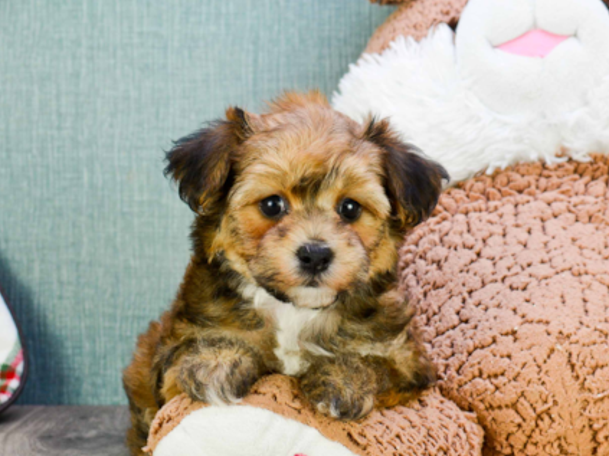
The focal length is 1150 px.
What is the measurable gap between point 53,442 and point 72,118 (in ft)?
2.20

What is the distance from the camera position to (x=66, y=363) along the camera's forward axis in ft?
8.16

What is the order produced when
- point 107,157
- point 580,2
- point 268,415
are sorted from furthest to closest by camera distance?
point 107,157, point 580,2, point 268,415

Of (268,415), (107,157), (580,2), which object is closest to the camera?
(268,415)

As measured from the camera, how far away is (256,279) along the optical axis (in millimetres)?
1631

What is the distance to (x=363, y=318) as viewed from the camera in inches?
68.3

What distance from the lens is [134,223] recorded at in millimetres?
2435

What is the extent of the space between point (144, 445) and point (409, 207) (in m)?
0.64

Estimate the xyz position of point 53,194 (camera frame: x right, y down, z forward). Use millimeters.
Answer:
(-518, -68, 2452)

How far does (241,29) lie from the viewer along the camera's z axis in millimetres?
2393

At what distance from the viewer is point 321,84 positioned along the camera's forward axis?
2380mm

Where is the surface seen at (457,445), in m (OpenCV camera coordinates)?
(0.23, 0.33, 1.73)

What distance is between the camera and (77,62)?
7.98 ft

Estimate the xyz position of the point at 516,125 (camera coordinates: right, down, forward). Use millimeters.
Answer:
(369, -178, 1991)

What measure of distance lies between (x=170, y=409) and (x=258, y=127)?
1.41ft

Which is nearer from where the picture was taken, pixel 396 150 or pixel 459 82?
pixel 396 150

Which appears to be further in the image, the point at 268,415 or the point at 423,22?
the point at 423,22

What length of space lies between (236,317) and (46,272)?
87 centimetres

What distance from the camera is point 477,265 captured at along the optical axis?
1.94 m

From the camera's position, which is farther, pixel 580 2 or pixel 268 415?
pixel 580 2

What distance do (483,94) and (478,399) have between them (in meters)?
0.54

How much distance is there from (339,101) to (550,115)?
39cm

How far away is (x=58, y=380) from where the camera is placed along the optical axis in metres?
2.49
